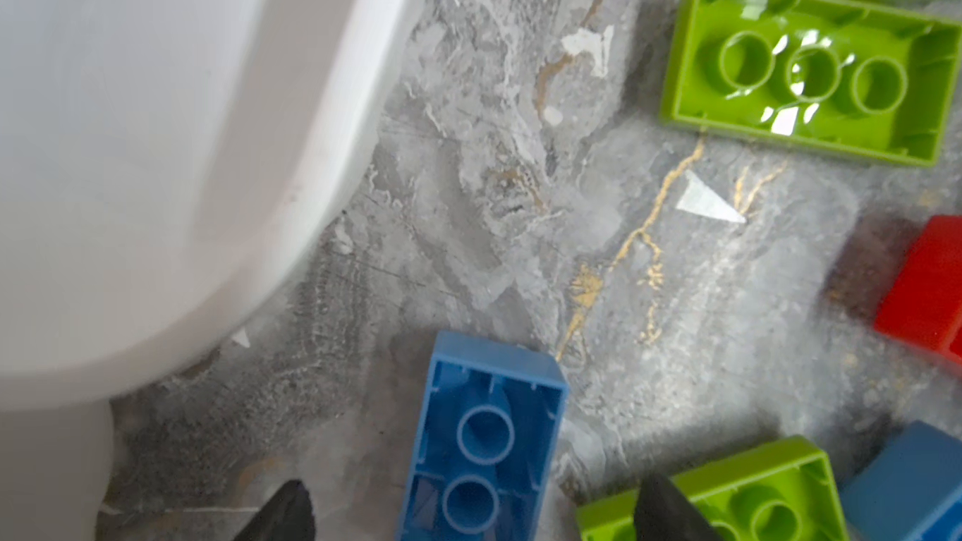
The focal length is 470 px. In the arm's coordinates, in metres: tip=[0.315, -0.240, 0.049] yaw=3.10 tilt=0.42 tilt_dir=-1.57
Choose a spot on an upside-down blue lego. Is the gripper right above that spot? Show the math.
Upside-down blue lego: at (474, 491)
Where the gripper would land: (476, 463)
Offset right in the image ≈ -0.001 m
Offset up in the image ≈ -0.010 m
Image right, in the arm's axes = (cos(yaw), sin(yaw)) = (cos(3.10), sin(3.10)) = (-0.999, 0.042)
Image up, in the arm's axes = (-sin(yaw), cos(yaw)) = (-0.042, -0.999)
Move = offset right · image right + offset up · image up = -0.001 · (-0.999, 0.042) + (-0.010) · (-0.042, -0.999) = (0.001, 0.010) m
New position = tip + move = (0.315, -0.240) + (0.001, 0.010) = (0.316, -0.230) m
Distance to move = √(0.001² + 0.010²) = 0.010 m
Lined up (within 0.02 m)? 0.010 < 0.02, so yes
